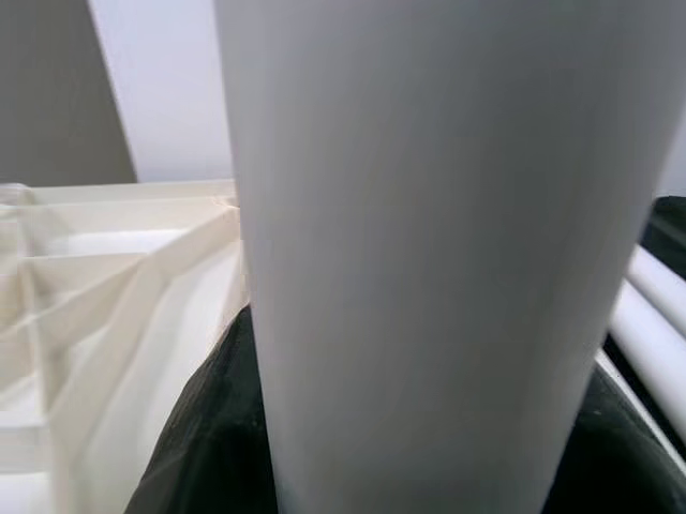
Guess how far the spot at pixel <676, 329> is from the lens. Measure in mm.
About 237 millimeters.
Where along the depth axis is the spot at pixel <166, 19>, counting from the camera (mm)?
Approximately 366 millimeters.
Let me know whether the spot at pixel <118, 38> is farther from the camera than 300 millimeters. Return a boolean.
true
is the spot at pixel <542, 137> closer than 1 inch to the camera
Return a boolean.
false
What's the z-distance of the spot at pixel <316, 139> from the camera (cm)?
Close to 4.6 centimeters.
